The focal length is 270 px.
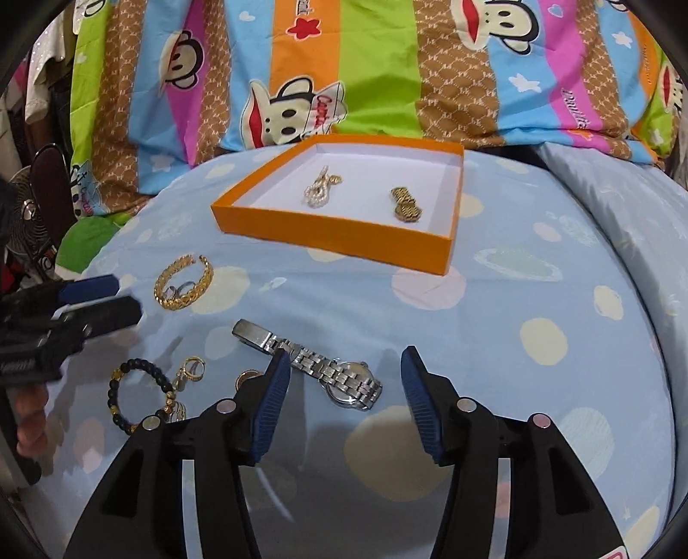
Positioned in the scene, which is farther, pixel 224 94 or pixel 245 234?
pixel 224 94

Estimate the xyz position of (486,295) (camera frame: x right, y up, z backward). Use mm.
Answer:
(91, -4, -155)

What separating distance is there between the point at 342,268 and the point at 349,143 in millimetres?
236

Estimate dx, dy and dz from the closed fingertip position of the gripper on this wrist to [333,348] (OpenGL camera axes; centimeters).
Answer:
(-0.8, 0.5, -1.4)

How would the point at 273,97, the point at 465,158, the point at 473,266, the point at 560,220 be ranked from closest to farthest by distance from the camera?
1. the point at 473,266
2. the point at 560,220
3. the point at 465,158
4. the point at 273,97

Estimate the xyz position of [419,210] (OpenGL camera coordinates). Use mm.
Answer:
(64, 68, -217)

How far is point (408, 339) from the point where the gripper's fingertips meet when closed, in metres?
0.037

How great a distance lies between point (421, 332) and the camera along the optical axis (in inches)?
5.66

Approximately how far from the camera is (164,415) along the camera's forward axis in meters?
0.118

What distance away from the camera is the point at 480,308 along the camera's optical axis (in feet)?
0.488

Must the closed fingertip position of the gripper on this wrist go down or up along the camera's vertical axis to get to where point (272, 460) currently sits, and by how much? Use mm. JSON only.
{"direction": "down", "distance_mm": 44}

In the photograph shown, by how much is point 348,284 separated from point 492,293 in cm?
9.5

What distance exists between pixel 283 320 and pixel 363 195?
156mm

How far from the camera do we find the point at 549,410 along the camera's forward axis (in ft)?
0.321

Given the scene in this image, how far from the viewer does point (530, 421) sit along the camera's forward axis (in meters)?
0.061

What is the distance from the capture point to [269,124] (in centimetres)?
41.6

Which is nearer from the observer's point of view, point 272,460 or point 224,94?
point 272,460

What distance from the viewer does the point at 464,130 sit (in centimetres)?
35.4

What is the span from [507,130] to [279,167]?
36.1 cm

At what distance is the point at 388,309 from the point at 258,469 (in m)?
0.114

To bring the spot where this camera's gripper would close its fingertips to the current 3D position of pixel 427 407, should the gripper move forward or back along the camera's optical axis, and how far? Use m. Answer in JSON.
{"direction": "back", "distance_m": 0.050}

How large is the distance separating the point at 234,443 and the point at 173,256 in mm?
230

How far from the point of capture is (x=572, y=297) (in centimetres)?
14.1

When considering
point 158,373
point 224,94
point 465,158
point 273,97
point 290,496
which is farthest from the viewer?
point 224,94

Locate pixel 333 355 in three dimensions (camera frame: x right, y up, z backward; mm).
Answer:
(-6, -36, -140)

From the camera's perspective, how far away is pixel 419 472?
0.307ft

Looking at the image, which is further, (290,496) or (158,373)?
(158,373)
